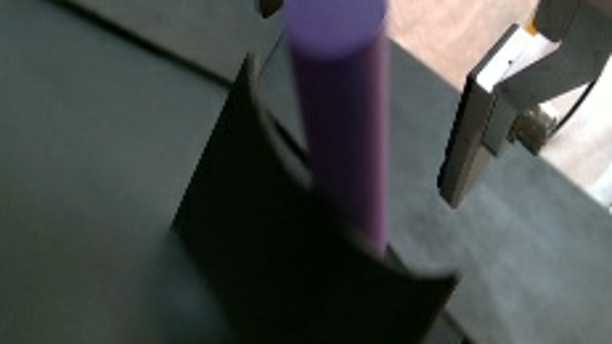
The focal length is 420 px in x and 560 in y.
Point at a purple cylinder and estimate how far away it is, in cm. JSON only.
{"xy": [335, 19], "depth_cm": 12.1}
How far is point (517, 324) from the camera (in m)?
0.35
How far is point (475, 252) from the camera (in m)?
0.38
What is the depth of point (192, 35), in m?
0.43
